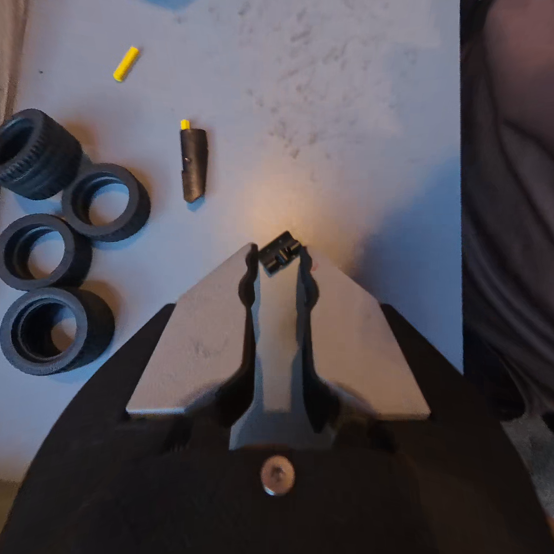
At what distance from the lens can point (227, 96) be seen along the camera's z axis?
0.594 ft

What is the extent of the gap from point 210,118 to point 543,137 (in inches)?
7.55

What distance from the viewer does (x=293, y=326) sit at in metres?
0.162

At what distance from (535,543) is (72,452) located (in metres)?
0.082

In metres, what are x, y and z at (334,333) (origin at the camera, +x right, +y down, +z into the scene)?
(0.017, 0.016, 0.083)

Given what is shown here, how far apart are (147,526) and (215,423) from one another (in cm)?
2.0

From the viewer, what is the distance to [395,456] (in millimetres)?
56

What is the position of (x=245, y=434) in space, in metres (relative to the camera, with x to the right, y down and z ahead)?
(-0.016, 0.084, 0.154)

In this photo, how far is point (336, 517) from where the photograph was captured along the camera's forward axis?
0.045m

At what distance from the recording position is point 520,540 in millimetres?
45

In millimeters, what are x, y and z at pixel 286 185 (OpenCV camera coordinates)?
(6, -56, 173)

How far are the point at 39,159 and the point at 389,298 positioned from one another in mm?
196

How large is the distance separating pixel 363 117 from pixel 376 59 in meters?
0.042

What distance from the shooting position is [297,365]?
0.159 meters

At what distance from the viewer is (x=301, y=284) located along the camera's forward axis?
6.50 inches

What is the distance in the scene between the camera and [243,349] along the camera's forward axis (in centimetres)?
7.9

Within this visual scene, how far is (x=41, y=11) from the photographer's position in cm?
18.8

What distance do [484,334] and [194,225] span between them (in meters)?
0.254
